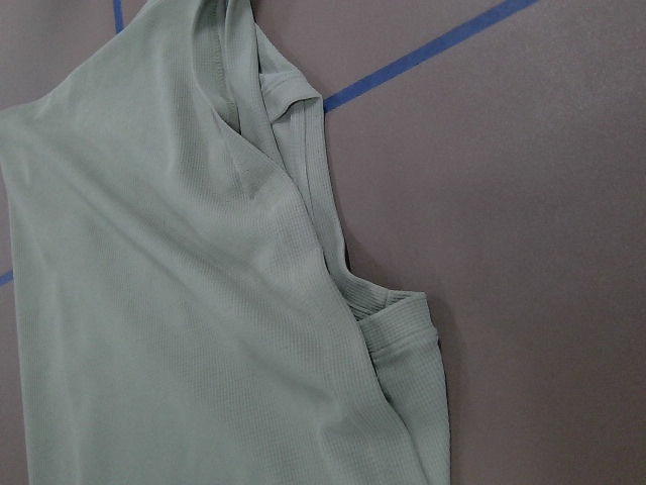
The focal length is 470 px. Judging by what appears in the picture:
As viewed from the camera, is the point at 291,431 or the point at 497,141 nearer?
the point at 497,141

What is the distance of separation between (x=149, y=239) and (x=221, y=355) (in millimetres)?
106

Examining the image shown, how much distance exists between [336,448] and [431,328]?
8.0 centimetres

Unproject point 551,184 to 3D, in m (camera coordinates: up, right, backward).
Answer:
(0.028, 0.114, -0.233)

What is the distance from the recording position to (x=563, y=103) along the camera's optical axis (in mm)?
237

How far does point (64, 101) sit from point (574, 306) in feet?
1.535

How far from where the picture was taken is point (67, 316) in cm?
38.4

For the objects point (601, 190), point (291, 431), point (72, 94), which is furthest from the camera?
point (72, 94)

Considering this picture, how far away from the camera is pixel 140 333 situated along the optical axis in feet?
1.114

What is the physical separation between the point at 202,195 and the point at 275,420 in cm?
15.7

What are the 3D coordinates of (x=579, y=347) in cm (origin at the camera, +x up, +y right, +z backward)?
(-4.9, 11.7, -21.4)

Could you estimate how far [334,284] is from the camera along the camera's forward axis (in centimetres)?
25.8

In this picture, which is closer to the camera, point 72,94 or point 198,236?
point 198,236

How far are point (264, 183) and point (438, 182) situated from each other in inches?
4.47

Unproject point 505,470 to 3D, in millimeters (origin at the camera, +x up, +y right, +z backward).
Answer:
(-108, 85, -219)

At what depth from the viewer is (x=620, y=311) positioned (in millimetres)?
209

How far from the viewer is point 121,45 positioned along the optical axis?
1.369ft

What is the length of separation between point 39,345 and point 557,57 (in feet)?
1.422

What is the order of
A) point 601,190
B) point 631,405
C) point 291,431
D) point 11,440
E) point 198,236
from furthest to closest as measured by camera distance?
point 11,440 > point 198,236 > point 291,431 > point 601,190 > point 631,405

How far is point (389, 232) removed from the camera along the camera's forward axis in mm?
270

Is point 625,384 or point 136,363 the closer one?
point 625,384

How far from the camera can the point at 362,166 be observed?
0.938 feet

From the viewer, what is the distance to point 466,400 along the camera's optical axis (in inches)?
9.19
